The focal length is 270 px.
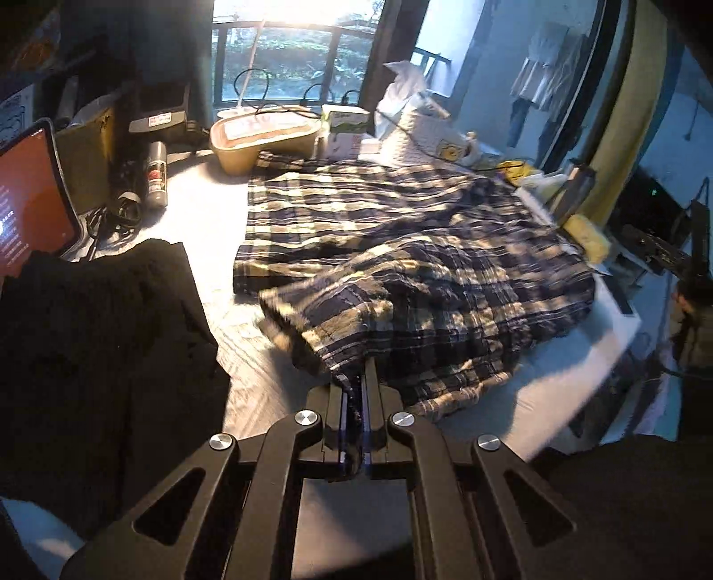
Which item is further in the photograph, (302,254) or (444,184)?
(444,184)

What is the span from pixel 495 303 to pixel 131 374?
0.31 metres

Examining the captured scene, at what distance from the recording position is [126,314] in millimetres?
164

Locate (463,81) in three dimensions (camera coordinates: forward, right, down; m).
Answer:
(1.587, 0.910, -1.747)

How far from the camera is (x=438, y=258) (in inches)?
8.57

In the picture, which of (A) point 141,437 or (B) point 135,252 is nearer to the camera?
(A) point 141,437

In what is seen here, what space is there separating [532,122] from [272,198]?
1992 mm

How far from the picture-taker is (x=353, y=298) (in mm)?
144

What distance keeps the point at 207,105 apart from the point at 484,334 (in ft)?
1.66

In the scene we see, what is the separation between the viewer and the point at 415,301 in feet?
0.55

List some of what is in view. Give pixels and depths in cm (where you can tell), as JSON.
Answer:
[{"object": "tan tub", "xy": [263, 138], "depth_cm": 33.1}, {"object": "white textured table", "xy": [210, 214], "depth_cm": 28.7}, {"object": "black garment", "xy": [98, 339]}]

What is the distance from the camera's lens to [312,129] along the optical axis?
35.3 cm

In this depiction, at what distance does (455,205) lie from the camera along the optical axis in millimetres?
369

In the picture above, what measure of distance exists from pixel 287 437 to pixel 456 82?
2.50m

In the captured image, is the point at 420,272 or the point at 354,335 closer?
the point at 354,335

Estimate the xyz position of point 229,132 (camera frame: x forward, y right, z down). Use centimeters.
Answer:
(32.2, -18.2, -24.0)

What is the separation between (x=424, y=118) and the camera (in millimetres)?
411

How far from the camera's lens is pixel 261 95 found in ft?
5.07
